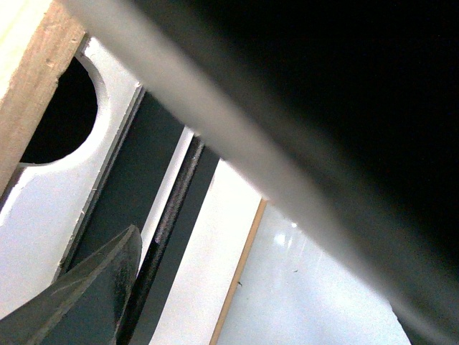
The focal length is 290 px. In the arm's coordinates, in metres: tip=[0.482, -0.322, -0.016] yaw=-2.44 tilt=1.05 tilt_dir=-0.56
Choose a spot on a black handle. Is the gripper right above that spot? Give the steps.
Black handle: at (173, 223)
Where the gripper would land: (326, 278)
Gap right in the picture ≈ -0.017 m
Gap up in the picture ≈ 0.001 m
Picture right, in the arm's axes = (cos(yaw), sin(yaw)) = (cos(-2.44), sin(-2.44)) = (-0.764, -0.645)
Picture up, in the arm's axes = (-sin(yaw), cos(yaw)) = (0.645, -0.764)
Move = gap right × picture right + gap up × picture up = -0.017 × (-0.764, -0.645) + 0.001 × (0.645, -0.764) = (0.014, 0.010) m
Goal = tip + move = (0.482, -0.322) + (0.014, 0.010) = (0.496, -0.312) m
Length of the move = √(0.014² + 0.010²) = 0.017 m
Lined up (within 0.02 m)? 0.017 < 0.02, so yes
